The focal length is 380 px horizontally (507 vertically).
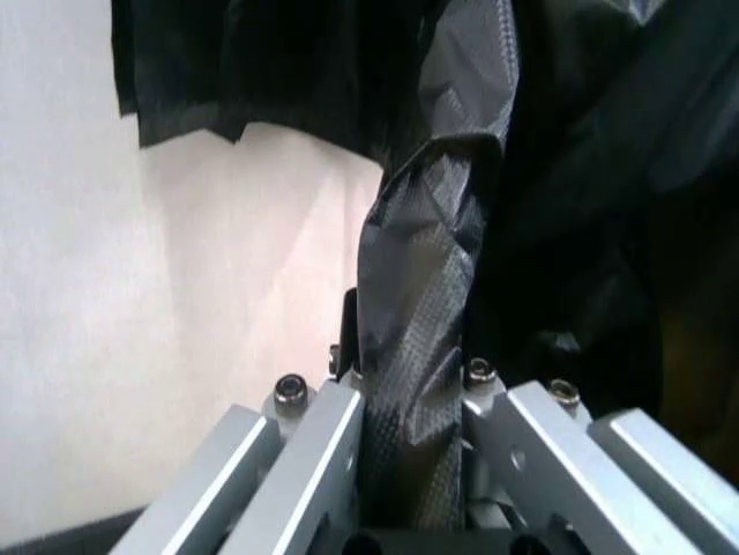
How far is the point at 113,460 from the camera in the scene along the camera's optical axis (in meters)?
0.393

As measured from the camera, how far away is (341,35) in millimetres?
301

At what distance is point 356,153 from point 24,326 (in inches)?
12.07

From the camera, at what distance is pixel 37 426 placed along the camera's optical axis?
343 mm

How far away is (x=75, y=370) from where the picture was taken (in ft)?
1.112

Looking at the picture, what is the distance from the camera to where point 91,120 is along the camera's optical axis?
0.273m

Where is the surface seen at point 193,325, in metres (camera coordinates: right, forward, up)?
(-0.176, 0.375, -0.034)

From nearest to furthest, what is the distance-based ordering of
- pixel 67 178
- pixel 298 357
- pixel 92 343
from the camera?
pixel 67 178 → pixel 92 343 → pixel 298 357

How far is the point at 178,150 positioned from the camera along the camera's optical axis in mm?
310

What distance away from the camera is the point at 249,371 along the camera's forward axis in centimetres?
42.7

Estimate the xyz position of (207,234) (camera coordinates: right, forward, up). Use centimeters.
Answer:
(-15.0, 34.6, 3.3)

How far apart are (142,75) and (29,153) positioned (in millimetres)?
142

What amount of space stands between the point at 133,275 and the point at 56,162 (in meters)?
0.087

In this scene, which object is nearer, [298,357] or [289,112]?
[289,112]

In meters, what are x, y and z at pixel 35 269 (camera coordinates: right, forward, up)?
(-0.266, 0.294, 0.007)

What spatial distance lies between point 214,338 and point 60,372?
0.430ft

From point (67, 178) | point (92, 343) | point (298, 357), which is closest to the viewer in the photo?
point (67, 178)

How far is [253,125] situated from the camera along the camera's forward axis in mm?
330

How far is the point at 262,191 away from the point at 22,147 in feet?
0.564

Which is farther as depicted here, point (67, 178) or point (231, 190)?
point (231, 190)

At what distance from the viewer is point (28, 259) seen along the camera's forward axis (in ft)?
0.951

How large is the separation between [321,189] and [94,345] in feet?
0.777
